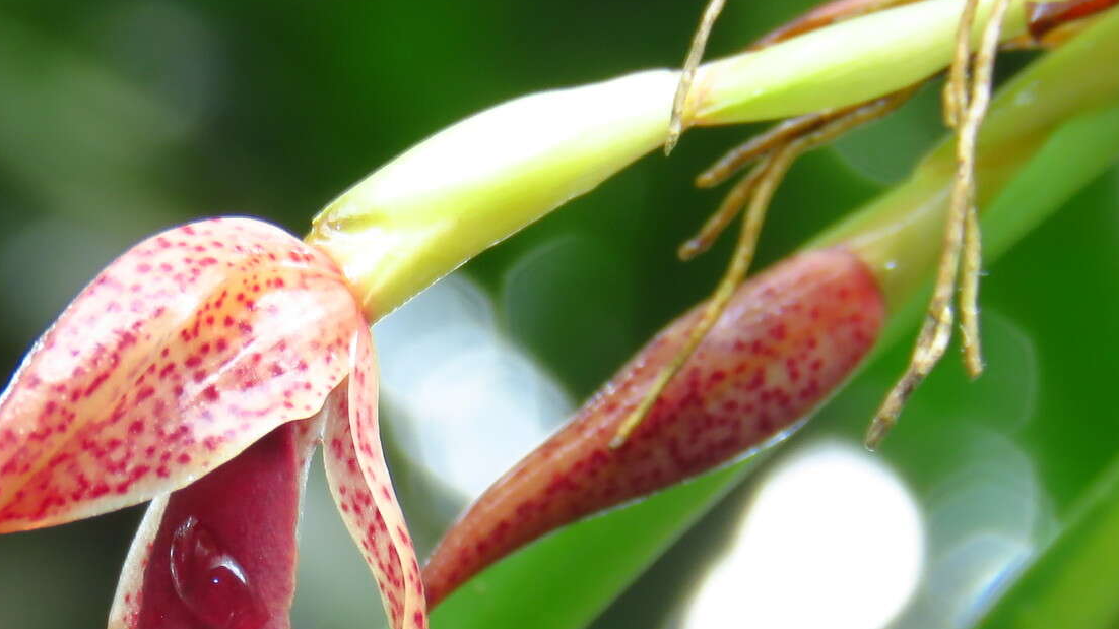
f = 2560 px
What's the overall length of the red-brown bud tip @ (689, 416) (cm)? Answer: Approx. 2.3 cm.
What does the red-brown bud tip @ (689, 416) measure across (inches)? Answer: Approx. 0.2 in.
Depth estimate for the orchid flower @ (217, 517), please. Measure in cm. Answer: Approx. 10.1 cm.
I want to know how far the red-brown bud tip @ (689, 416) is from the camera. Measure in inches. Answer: Approx. 4.3 in.
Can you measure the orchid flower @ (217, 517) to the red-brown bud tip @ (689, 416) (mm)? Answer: Approx. 22 mm.
